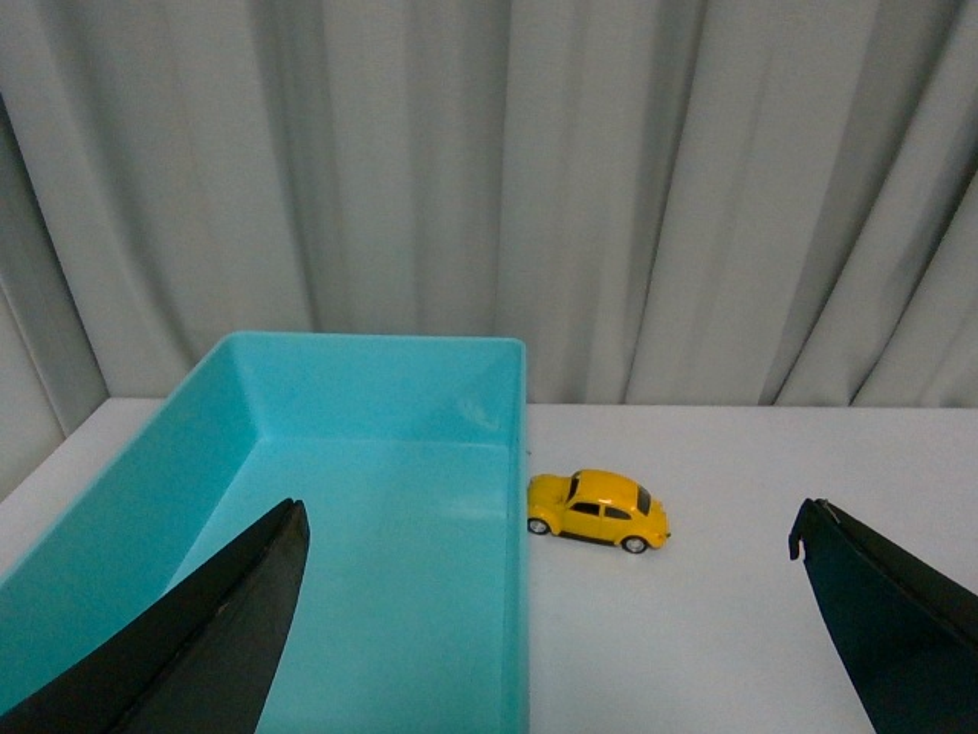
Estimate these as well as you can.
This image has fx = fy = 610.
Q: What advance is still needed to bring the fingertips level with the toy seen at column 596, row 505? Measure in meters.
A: approximately 0.241 meters
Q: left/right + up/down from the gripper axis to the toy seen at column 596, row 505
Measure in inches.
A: 2.6 inches right / 8.5 inches down
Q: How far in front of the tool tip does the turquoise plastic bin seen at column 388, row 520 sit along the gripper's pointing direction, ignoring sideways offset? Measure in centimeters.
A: approximately 25.9 centimeters
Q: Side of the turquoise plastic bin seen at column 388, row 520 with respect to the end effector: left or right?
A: left
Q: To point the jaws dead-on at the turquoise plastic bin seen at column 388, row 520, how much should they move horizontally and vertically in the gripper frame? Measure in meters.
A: 0.082 meters left / 0.248 meters down
